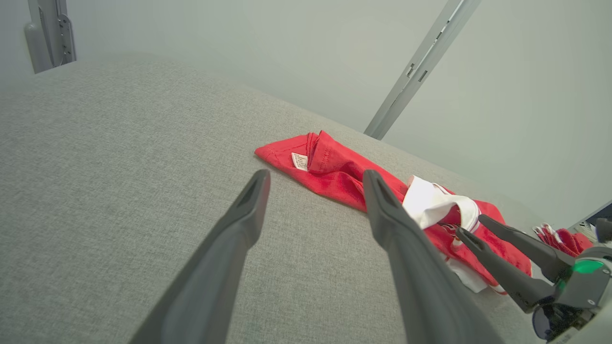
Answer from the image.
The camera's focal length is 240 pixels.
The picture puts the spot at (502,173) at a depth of 88.1 centimeters.
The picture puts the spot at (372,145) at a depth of 45.0 centimeters.
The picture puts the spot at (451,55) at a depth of 65.5 centimeters.
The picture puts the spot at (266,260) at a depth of 19.7 centimeters.
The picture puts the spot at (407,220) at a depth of 7.4 centimeters.
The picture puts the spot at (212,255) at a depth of 6.5 centimeters.
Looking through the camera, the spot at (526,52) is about 63.2 centimeters away.
